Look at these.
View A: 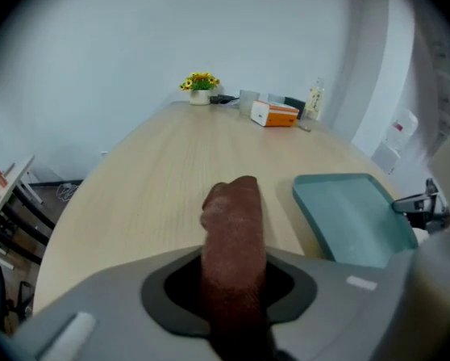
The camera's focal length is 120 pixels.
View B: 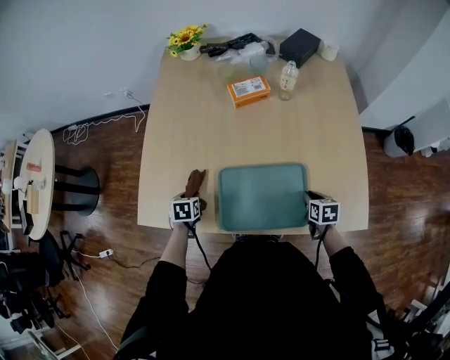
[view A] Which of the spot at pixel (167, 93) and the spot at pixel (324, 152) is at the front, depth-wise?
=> The spot at pixel (324, 152)
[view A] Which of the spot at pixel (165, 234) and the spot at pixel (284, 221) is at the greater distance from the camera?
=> The spot at pixel (284, 221)
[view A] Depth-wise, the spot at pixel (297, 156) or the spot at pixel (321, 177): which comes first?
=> The spot at pixel (321, 177)
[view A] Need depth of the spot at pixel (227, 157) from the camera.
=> Around 22.4 cm
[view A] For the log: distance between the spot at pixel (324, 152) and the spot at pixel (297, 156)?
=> Around 14.7 cm
